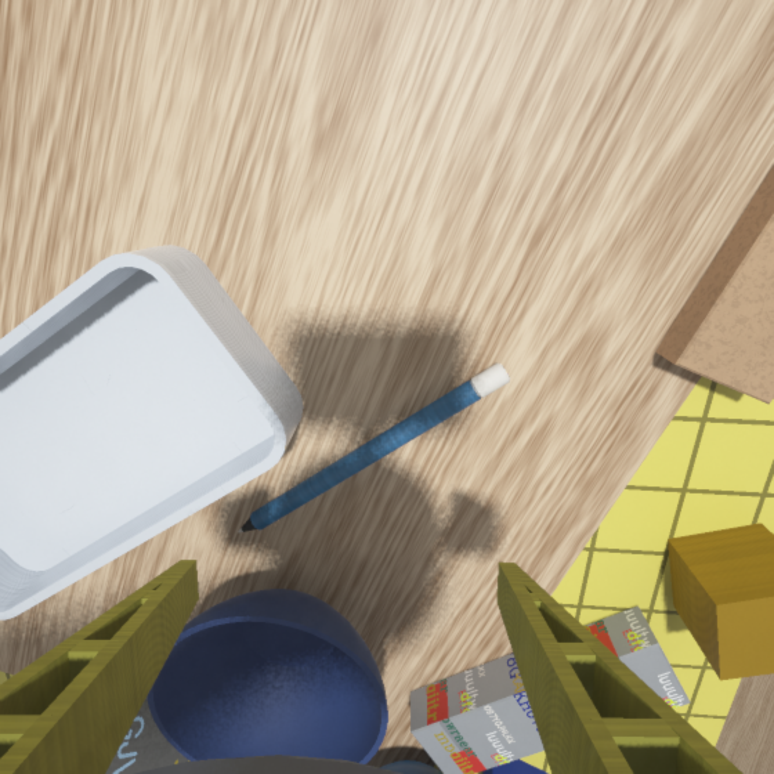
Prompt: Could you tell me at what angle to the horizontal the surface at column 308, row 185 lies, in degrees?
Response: 0°

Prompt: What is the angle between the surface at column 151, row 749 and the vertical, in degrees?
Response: 23°

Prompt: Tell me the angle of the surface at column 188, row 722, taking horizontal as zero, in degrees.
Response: 71°

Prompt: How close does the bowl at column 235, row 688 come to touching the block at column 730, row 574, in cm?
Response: 13 centimeters

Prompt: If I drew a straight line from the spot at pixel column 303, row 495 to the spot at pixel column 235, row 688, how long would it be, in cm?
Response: 11 centimeters

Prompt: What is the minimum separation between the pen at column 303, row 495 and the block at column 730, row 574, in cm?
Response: 11 centimeters

